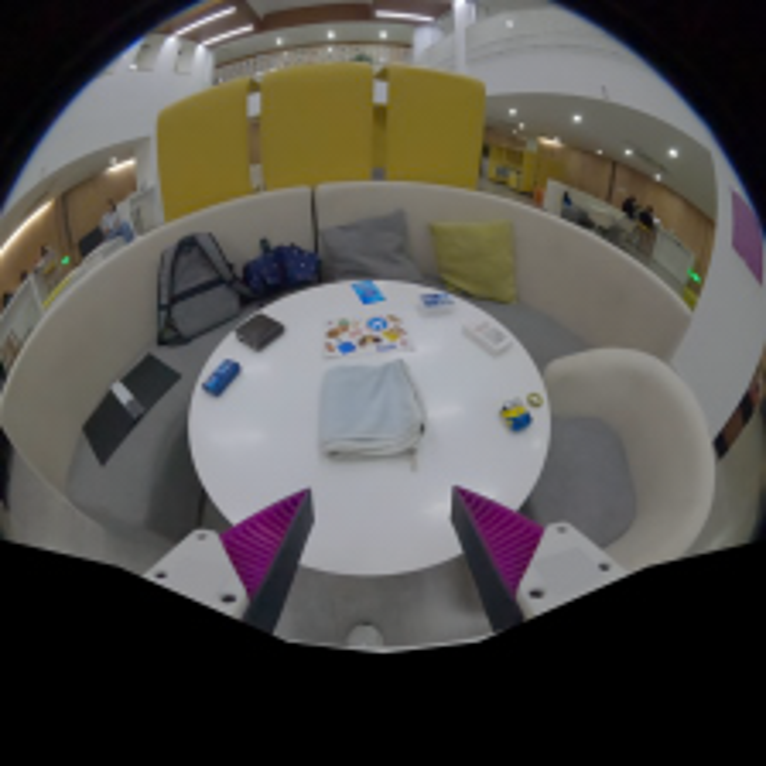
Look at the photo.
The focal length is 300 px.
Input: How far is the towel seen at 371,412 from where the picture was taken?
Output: Approximately 55.8 cm.
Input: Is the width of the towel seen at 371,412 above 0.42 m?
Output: No
